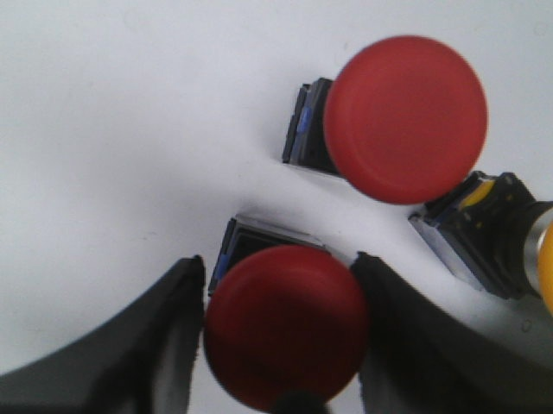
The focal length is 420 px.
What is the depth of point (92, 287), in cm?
16.3
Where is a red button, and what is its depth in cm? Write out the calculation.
Pixel: (406, 112)
Edges: (405, 36), (405, 203)
Size in pixels = 203 - 36 = 167 px
True size ≈ 3.8 cm
Depth = focal length * true size / size in pixels = 420 * 3.8 / 167 = 9.6 cm
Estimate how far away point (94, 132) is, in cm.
16.0
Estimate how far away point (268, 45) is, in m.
0.167
